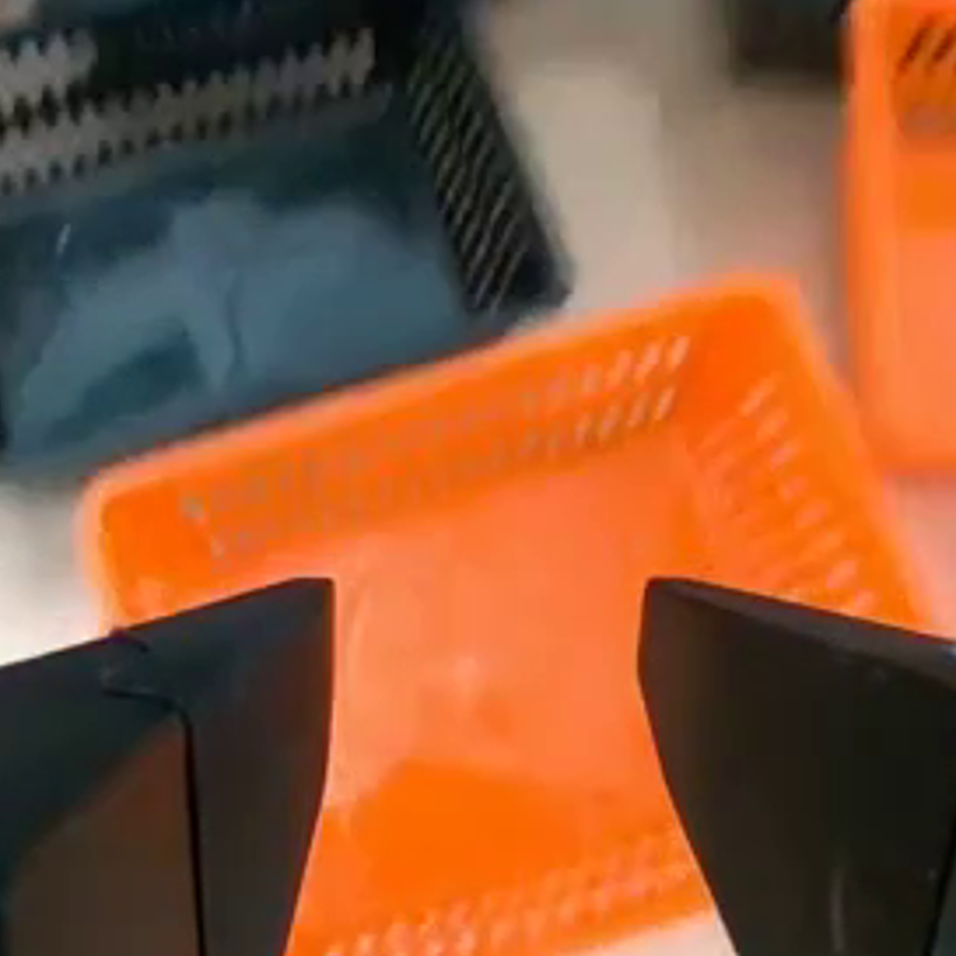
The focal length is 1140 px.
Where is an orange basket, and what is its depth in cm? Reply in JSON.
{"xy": [600, 456], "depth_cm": 29.5}
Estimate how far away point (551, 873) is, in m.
0.26
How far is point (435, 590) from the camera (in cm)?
28.7
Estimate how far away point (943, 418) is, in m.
0.30
